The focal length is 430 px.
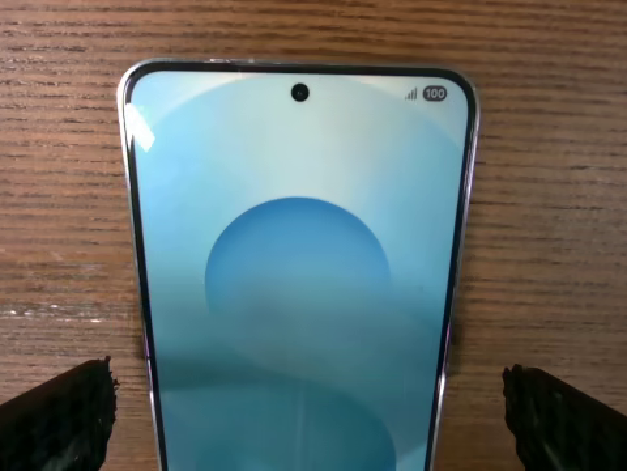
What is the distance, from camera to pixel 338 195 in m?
0.088

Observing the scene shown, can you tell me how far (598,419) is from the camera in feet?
0.227

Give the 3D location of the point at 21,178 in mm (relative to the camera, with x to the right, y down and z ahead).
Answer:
(-64, -12, 93)

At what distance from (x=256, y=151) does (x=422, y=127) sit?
34mm

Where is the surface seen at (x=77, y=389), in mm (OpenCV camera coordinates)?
(-46, 30, 82)

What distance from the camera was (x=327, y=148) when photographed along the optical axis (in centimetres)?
8.5

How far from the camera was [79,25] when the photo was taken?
0.085 m

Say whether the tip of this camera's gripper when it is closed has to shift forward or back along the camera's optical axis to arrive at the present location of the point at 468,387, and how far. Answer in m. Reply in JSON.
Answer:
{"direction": "forward", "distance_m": 0.018}

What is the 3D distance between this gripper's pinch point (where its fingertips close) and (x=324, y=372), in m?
0.006

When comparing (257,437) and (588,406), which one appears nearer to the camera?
(588,406)

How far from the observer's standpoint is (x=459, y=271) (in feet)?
0.338

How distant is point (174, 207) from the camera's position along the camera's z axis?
0.288 feet

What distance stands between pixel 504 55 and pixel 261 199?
0.060 meters

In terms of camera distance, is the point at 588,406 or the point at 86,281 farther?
the point at 86,281

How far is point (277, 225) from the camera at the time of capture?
3.53 inches

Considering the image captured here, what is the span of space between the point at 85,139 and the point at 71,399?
5.3cm

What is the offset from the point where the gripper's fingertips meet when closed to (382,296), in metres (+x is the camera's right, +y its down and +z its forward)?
(0.015, -0.020, 0.000)

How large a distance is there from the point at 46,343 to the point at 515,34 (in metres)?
0.130

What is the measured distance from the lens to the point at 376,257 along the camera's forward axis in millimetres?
92

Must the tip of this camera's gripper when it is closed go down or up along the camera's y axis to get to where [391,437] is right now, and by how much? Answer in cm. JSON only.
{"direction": "down", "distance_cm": 1.7}

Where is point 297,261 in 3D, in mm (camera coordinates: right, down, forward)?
(-3, 5, 92)

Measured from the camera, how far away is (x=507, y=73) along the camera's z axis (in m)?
0.090

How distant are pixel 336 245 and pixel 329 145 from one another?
0.021 metres

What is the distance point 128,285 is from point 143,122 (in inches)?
1.58

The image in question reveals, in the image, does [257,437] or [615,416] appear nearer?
[615,416]
